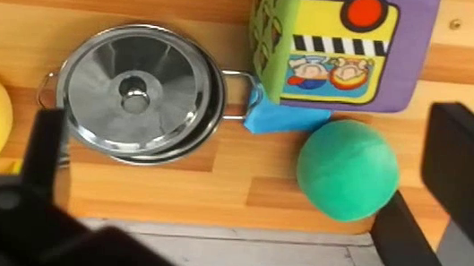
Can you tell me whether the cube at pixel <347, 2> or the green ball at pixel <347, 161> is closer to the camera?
the cube
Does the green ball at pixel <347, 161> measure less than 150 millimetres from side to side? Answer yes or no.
yes
